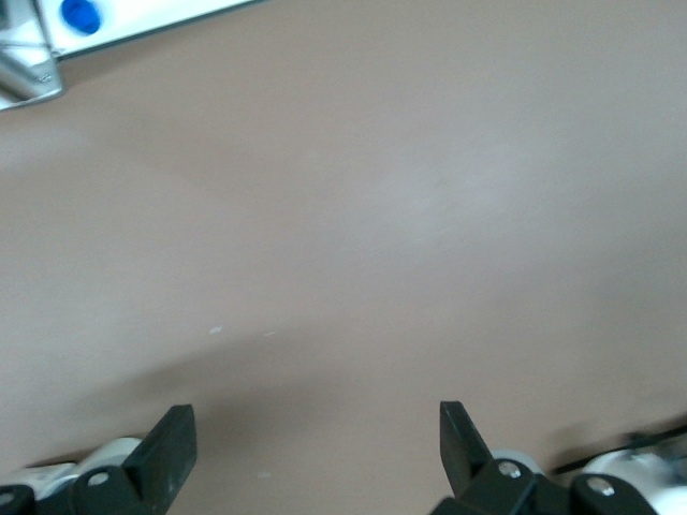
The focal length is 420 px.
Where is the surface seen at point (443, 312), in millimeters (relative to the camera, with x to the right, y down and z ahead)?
(118, 65, 504)

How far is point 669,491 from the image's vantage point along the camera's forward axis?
381mm

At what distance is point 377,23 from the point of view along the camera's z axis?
500mm

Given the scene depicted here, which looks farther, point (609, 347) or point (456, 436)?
point (609, 347)

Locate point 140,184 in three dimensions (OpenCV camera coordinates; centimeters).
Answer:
(-24.3, -8.9, 48.7)

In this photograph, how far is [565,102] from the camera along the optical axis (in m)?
0.510

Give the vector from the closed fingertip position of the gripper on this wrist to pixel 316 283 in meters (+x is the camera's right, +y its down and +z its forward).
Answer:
(-0.025, -0.030, 0.334)

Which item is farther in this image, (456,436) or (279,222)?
(279,222)

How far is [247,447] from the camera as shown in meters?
0.494

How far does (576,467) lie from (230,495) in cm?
42.6

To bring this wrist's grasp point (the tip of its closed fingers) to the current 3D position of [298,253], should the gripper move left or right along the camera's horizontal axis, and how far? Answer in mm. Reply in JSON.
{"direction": "left", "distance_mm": 46}

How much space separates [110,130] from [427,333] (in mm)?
448

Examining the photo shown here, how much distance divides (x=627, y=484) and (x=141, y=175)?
1.706 ft

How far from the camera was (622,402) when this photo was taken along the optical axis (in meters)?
0.513

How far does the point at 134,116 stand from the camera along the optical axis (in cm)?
48.6

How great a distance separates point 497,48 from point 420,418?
1.518ft

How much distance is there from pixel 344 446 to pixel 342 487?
0.050 metres

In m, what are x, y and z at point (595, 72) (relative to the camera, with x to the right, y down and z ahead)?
(0.309, -0.232, 0.511)

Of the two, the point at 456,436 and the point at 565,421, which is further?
the point at 565,421

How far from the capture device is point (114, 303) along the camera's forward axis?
1.592 feet

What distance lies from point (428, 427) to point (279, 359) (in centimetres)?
19.9

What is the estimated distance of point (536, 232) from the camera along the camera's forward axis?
0.509 m

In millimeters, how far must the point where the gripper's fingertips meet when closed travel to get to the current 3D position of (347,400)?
354

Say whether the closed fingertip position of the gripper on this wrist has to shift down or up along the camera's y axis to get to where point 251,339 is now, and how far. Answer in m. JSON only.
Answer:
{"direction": "down", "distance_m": 0.036}

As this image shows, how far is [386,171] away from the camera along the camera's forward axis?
50.1cm
